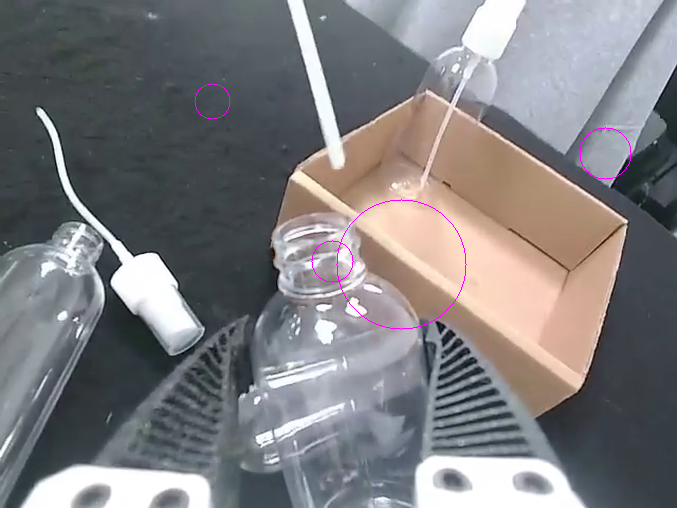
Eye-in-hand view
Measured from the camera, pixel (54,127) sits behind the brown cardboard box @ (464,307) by 7.4 centimeters.
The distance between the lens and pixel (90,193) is 25.0 centimeters.
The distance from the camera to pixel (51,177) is 24.9 centimeters.
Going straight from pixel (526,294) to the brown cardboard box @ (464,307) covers 11.4 centimeters.
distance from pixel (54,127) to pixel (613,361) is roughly 34.0 centimeters
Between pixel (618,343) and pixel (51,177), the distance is 32.8 centimeters.
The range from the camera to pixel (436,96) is 27.8 centimeters.
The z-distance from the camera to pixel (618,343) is 28.2 centimeters.
